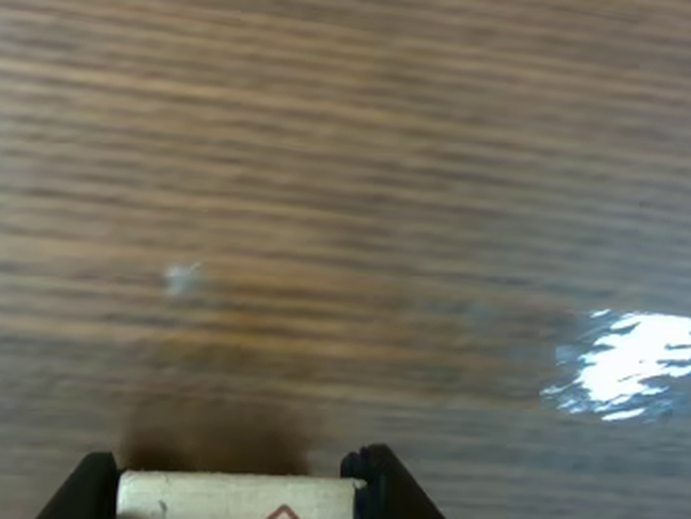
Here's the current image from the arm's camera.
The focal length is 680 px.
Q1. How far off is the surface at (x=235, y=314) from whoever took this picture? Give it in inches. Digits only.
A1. 4.1

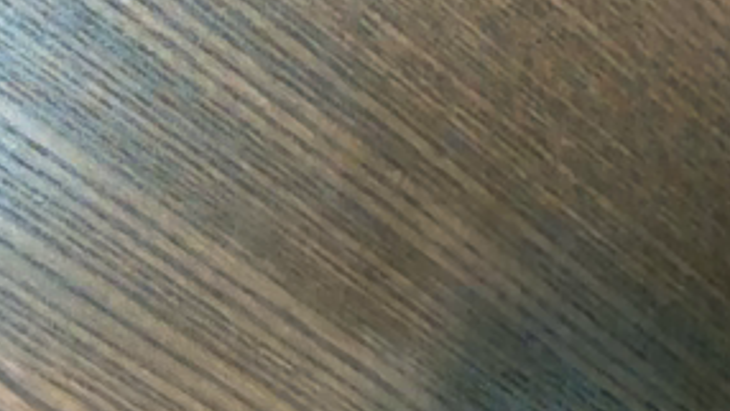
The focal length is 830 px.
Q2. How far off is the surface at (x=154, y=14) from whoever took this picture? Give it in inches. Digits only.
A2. 3.8

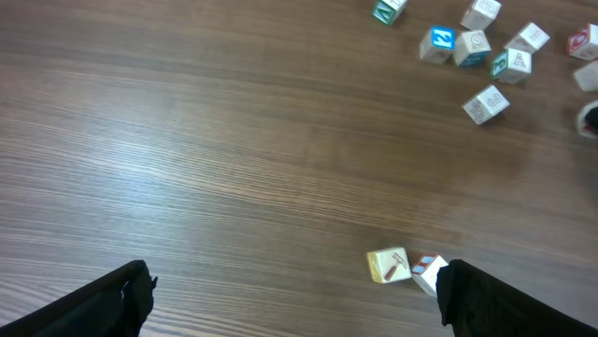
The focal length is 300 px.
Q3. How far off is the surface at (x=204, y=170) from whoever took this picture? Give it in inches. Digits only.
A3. 13.1

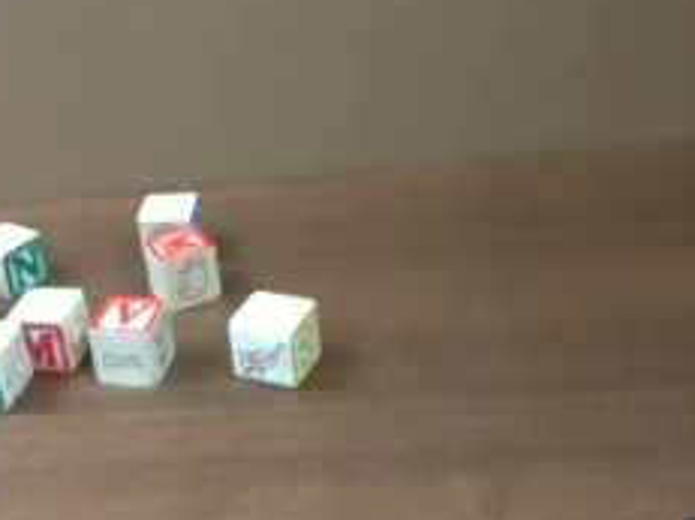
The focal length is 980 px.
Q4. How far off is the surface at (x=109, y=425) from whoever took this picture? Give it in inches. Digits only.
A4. 16.3

